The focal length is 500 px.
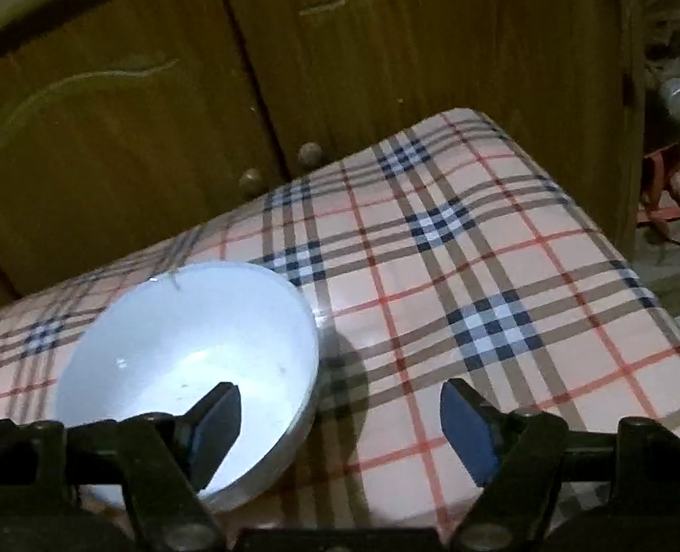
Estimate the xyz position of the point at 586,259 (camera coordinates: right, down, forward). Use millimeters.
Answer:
(137, -9, 261)

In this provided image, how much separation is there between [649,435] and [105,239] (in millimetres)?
530

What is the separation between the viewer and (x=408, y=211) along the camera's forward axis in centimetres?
34.6

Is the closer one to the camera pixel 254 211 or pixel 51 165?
pixel 254 211

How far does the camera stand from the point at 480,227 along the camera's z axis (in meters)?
0.30

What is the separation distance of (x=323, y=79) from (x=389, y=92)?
0.06 meters

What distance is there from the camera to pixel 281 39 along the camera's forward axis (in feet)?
1.31

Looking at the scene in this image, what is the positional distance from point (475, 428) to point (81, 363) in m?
0.18

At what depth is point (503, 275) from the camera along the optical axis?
0.27 meters

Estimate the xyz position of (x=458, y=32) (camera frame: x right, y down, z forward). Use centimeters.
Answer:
(10.5, -21.6, 40.6)

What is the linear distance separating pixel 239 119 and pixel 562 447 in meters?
0.42

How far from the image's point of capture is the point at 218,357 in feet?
0.81

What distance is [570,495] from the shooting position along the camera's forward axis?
0.528ft

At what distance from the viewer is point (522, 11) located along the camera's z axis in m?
0.40

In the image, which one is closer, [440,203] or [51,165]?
[440,203]

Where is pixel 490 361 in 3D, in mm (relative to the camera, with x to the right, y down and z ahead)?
(72, 41, 234)

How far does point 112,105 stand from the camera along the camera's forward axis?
0.42 m

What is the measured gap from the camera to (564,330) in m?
0.23

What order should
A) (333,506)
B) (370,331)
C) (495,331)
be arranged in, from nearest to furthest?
(333,506) < (495,331) < (370,331)

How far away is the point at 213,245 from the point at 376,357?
0.570 ft

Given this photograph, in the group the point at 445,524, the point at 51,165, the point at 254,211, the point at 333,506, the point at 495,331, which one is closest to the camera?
the point at 445,524

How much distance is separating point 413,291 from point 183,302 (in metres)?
0.13
